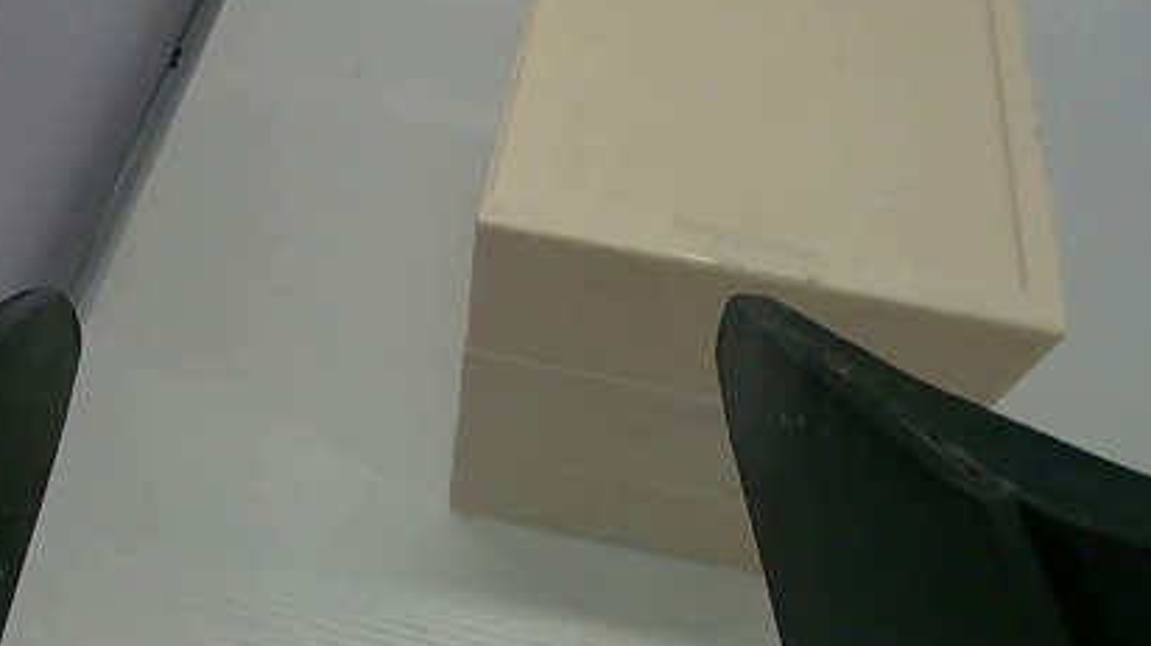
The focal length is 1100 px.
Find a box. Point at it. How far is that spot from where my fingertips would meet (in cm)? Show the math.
Where the fingertips would meet: at (393, 310), depth ≈ 14.9 cm
Box: at (775, 96), depth ≈ 35.0 cm
Forward = object depth − fingertip depth = 35.0 − 14.9 = 20.1 cm
Right of the fingertips ≈ 11.5 cm
Down from the fingertips ≈ -4.5 cm
Straight-line distance = √(forward² + right² + down²) = √(20.1² + 11.5² + (-4.5)²) = 23.6 cm
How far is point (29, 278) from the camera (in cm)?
58.8
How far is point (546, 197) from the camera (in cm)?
32.2
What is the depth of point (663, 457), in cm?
42.1
